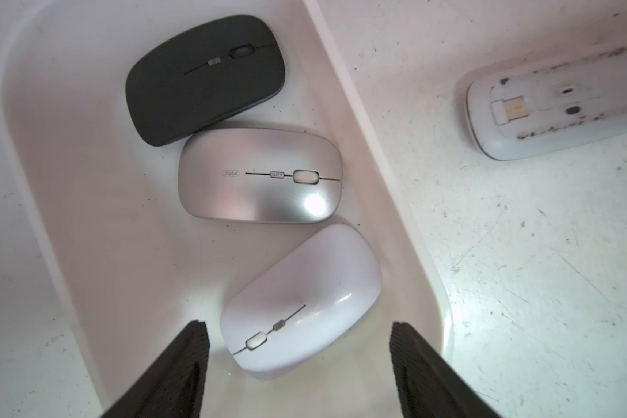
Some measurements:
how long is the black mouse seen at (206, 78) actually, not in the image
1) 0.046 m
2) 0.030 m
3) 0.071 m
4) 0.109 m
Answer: 4)
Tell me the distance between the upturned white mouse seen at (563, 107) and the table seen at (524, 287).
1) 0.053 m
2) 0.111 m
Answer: 2)
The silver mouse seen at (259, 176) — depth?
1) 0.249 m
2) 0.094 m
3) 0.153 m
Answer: 3)
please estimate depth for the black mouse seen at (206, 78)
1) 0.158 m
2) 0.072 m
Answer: 1)
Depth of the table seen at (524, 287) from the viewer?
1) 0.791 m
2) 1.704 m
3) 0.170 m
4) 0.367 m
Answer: 3)
